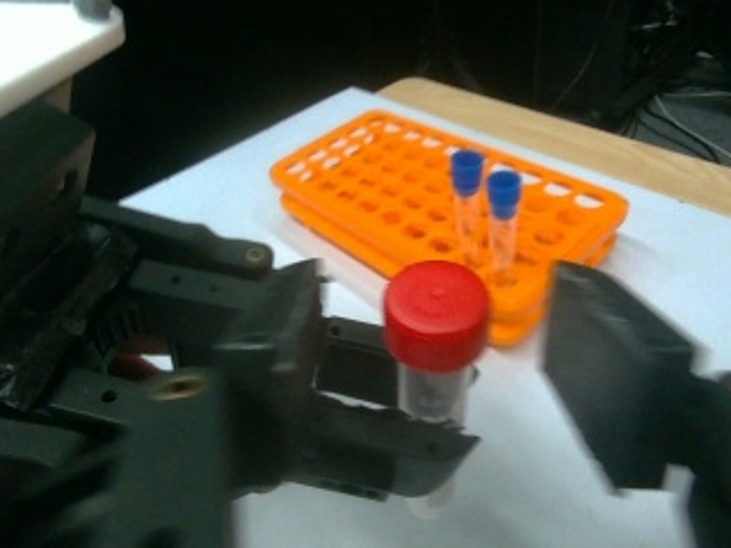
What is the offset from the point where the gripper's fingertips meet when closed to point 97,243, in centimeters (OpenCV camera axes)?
(-7.8, -1.6, 0.9)

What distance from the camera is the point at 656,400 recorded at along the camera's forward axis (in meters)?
0.068

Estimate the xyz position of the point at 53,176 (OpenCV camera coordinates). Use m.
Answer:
(-0.057, -0.018, 0.092)

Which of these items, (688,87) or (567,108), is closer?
(567,108)

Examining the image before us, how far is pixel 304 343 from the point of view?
8.0 centimetres

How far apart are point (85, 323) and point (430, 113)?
52.0 cm

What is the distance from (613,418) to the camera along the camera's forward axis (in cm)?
7.6

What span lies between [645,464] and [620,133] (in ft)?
5.800

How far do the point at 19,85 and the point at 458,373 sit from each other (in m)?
0.090

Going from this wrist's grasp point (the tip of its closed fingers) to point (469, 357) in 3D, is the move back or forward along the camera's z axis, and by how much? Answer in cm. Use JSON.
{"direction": "back", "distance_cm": 2.0}

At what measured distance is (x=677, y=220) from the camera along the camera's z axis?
0.347 m

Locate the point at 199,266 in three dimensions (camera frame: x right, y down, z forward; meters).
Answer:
(-0.044, -0.002, 0.134)

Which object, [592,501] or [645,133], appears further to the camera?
[645,133]

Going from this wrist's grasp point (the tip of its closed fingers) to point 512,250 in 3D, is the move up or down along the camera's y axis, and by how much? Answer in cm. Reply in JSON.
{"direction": "up", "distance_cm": 2.1}

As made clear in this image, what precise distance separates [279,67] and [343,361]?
1.225m

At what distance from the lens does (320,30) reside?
1309 millimetres

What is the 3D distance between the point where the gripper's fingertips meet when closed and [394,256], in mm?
211

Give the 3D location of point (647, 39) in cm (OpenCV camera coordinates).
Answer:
(88.1, -73.0, 150.3)

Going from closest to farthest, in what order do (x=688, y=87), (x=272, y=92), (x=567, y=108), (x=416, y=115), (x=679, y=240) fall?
1. (x=679, y=240)
2. (x=416, y=115)
3. (x=272, y=92)
4. (x=567, y=108)
5. (x=688, y=87)

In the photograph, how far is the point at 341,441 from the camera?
10.5 centimetres

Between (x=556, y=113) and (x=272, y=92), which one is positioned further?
(x=556, y=113)

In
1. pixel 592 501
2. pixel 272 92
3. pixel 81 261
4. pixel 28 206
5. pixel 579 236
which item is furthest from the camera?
pixel 272 92

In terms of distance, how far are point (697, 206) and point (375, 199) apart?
9.27 inches

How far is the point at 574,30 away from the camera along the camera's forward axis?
53.02 inches

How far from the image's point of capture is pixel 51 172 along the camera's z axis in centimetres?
9.1

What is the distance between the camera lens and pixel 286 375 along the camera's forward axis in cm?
7.3

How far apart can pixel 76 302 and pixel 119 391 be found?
0.023 meters
